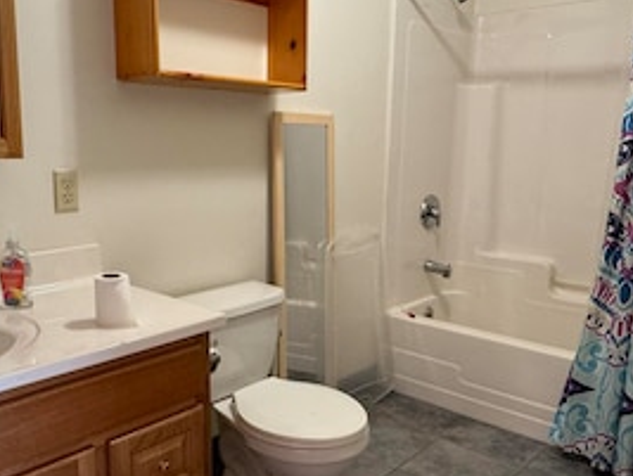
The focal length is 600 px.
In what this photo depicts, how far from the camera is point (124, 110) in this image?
1725 mm

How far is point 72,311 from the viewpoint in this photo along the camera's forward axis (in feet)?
4.59

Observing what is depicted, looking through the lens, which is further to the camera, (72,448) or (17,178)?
(17,178)

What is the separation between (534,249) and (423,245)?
1.76ft

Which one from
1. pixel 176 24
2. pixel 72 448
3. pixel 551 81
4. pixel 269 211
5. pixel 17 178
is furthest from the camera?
pixel 551 81

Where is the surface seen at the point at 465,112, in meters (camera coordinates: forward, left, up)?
(3.21, -0.75, 0.64)

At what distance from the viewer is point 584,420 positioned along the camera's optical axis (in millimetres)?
2366

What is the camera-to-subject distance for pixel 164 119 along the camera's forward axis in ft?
6.03

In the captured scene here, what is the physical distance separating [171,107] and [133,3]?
340 mm

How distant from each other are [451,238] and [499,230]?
234mm

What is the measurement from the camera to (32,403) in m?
1.06

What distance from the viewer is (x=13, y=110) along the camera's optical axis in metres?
1.40

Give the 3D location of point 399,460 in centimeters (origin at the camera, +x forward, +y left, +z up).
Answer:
(231, -30, -86)

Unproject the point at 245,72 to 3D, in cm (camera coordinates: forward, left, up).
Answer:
(206, 26, 56)

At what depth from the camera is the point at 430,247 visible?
3.17 meters

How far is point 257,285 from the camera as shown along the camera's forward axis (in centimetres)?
212

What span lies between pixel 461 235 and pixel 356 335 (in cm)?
86

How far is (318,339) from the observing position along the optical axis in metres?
2.50

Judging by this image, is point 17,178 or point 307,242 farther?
point 307,242

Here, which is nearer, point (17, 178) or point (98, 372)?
point (98, 372)

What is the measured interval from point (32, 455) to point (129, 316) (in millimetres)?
347

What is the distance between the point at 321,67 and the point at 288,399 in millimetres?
1303

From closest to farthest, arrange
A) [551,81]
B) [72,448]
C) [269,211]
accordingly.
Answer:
1. [72,448]
2. [269,211]
3. [551,81]
